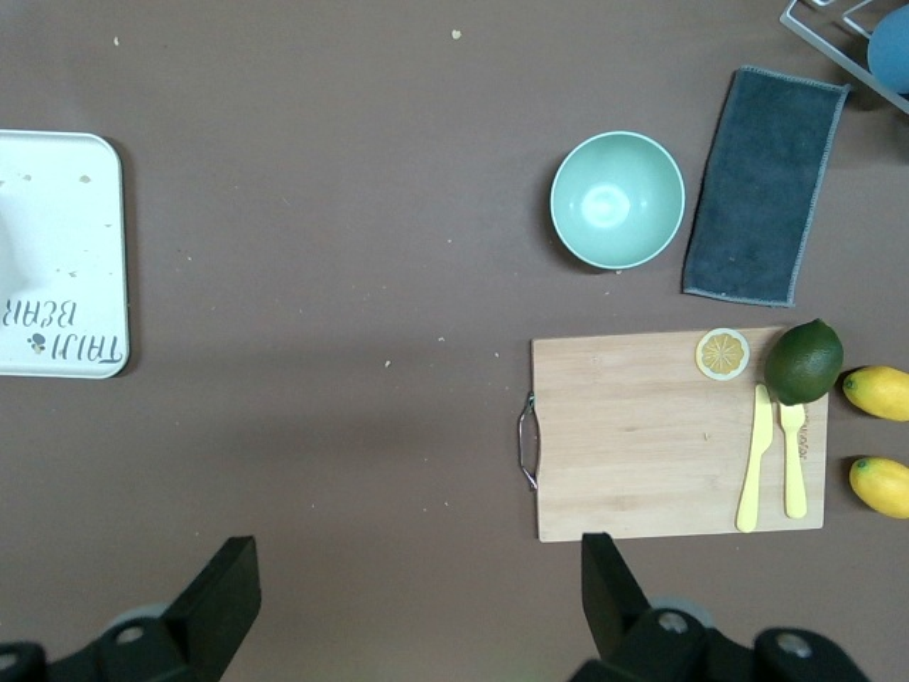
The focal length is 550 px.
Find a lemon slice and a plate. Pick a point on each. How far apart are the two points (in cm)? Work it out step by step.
Lemon slice: pixel (725, 354), depth ~ 59.8 cm
Plate: pixel (64, 327), depth ~ 61.4 cm
Offset in the image plane ~ 73.6 cm
Depth offset = 61.4 - 59.8 = 1.6 cm
Distance = sqrt(offset in the image plane**2 + depth offset**2) = sqrt(73.6**2 + 1.6**2) = 73.6 cm
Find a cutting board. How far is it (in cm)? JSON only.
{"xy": [645, 439], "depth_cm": 61.3}
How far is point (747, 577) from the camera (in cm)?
64.6
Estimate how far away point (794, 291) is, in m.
0.60
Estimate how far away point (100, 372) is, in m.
0.62
